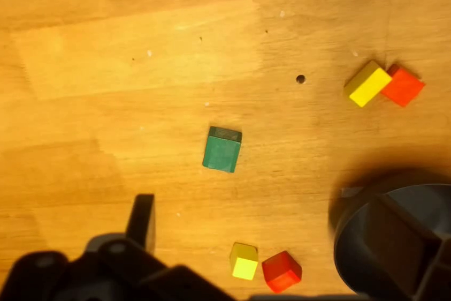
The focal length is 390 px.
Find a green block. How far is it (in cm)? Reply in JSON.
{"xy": [224, 141], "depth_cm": 42.6}
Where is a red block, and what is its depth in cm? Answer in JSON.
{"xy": [281, 266], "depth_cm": 51.2}
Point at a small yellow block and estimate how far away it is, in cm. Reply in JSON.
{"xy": [371, 79], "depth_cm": 37.0}
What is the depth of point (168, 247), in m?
0.553
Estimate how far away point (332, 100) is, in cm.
41.4
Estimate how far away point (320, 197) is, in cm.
47.6
